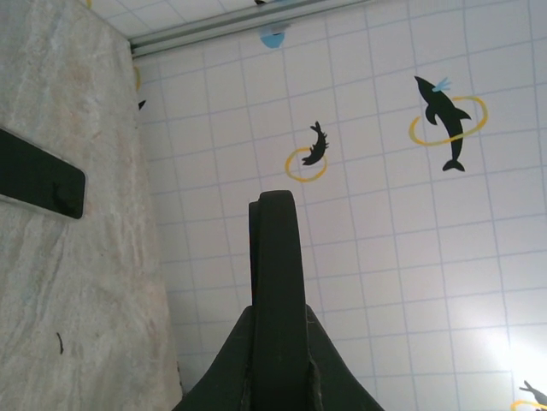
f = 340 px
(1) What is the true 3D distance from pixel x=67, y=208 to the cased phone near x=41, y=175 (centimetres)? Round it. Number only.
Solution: 5
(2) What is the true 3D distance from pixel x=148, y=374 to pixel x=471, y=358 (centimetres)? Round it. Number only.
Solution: 58
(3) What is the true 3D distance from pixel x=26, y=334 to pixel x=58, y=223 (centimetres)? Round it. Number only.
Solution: 13
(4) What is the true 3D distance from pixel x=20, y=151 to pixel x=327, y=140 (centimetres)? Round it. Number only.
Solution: 48
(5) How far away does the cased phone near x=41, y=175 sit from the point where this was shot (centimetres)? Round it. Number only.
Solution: 38
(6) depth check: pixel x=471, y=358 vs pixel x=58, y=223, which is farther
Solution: pixel x=471, y=358
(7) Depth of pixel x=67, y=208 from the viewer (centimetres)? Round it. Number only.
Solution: 41
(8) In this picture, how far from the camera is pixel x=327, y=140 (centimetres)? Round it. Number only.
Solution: 64
